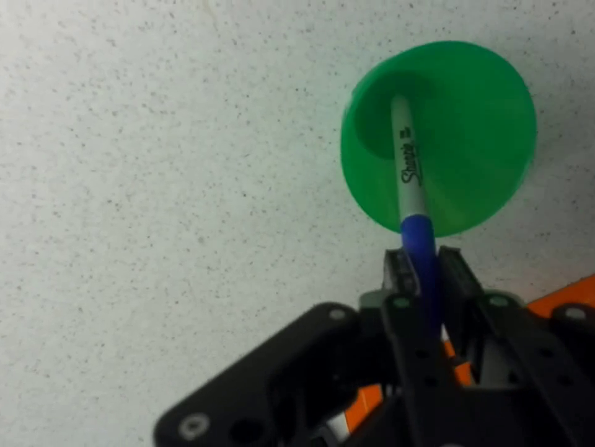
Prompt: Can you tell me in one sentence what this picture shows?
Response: A black robotic gripper holds a white and blue Sharpie marker with its tip end over a green cup on a pale speckled surface, with something orange in the lower right corner.

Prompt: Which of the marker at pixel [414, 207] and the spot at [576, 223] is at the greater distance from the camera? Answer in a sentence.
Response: My answer is the spot at [576, 223].

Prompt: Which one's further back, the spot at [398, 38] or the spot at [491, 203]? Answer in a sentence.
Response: The spot at [398, 38] is the more distant one.

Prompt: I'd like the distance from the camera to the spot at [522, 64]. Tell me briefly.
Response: 23.7 centimeters, roughly.

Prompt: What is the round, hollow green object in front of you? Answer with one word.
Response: Cup

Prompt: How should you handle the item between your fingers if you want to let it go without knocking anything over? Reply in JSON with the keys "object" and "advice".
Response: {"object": "marker", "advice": "Keep a steady grip, lower it gently without pushing on the sides of the cup, then open your fingers slowly."}

